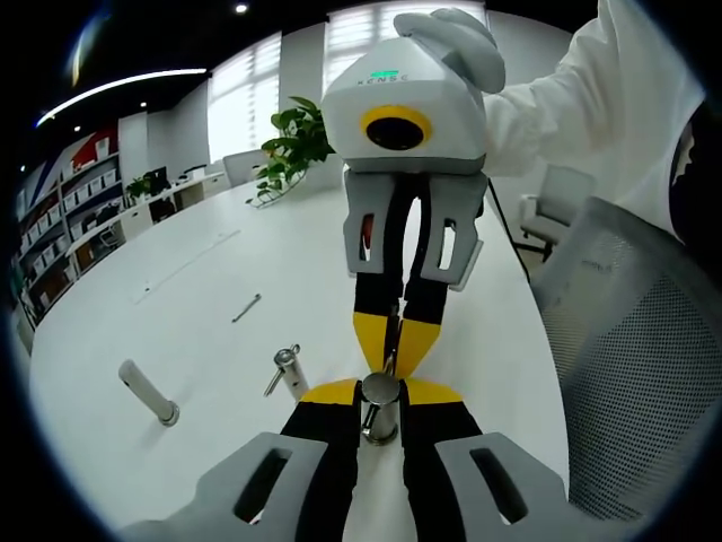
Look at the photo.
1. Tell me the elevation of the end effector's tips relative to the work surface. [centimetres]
5.7 cm.
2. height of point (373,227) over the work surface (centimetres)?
12.1 cm.
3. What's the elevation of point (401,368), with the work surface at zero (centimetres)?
5.7 cm.
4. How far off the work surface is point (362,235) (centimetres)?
11.5 cm.
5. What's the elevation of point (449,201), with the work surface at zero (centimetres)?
13.8 cm.
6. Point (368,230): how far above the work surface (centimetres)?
11.8 cm.
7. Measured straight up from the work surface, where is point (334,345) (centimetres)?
0.0 cm.
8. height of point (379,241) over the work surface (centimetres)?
11.5 cm.
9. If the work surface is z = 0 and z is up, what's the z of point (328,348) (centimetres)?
0.0 cm.
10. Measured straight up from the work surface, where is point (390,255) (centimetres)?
10.7 cm.
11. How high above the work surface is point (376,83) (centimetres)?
19.1 cm.
